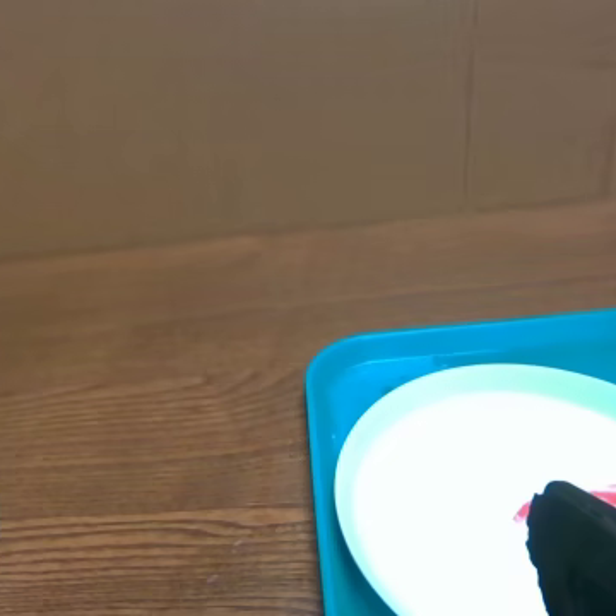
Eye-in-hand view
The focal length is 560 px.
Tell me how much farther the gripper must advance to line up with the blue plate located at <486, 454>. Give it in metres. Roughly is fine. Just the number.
0.17

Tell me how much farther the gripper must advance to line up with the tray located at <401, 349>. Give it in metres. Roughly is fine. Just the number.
0.27

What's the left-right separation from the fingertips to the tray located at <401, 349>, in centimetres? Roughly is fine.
10 to the right

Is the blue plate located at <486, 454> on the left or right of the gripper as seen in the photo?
right

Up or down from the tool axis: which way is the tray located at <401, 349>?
down

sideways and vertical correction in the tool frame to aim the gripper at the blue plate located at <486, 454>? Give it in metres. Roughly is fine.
0.12 to the right / 0.13 down

